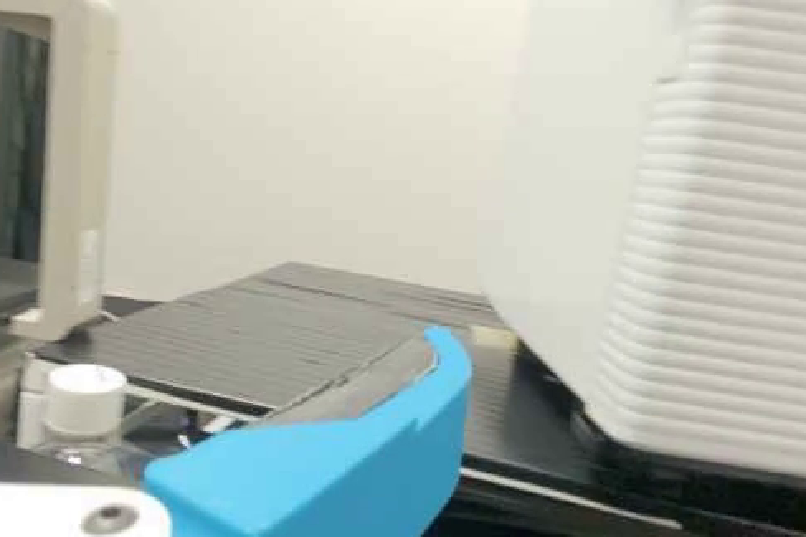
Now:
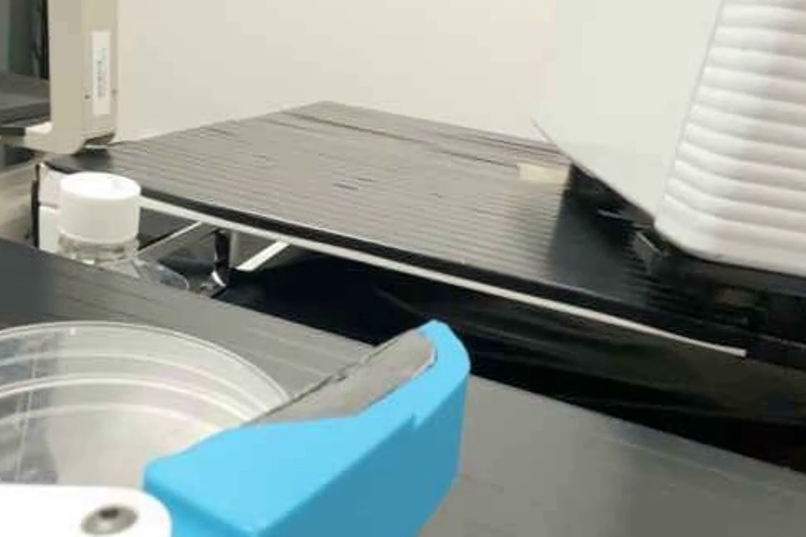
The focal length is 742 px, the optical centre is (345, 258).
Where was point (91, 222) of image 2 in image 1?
[77, 414]
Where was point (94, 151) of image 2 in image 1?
[76, 334]
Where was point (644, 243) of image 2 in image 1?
[580, 425]
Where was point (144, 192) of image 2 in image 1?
[127, 381]
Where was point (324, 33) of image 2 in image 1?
[288, 199]
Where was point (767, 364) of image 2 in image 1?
[700, 535]
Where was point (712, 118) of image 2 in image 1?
[624, 326]
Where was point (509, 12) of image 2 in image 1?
[457, 181]
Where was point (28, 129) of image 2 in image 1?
[15, 317]
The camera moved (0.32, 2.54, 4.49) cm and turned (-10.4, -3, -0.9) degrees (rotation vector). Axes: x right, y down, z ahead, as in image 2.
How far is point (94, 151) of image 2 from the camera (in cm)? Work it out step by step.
In image 1: (76, 334)
Lens distortion: small
With the camera's turn undone = (76, 334) rotated by (10.4, 3, 0.9) degrees = (120, 195)
Parallax in y = 195 - 151 = 44 px
Pixels from centre = 195 - 258 = -63 px
Depth = (focal length * move down - pixels from centre * move ahead) / parallax = (742 * 2.54 - (-63) * 4.49) / 44 = (1884.68 - (-282.87)) / 44 = 2167.55 / 44 = 49.3 cm
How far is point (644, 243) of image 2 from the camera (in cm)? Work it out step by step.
In image 1: (580, 425)
Lens distortion: small
With the camera's turn undone = (580, 425) rotated by (10.4, 3, 0.9) degrees = (616, 293)
Parallax in y = 293 - 243 = 50 px
Pixels from centre = 293 - 258 = 35 px
Depth = (focal length * move down - pixels from centre * move ahead) / parallax = (742 * 2.54 - 35 * 4.49) / 50 = (1884.68 - 157.15) / 50 = 1727.53 / 50 = 34.6 cm
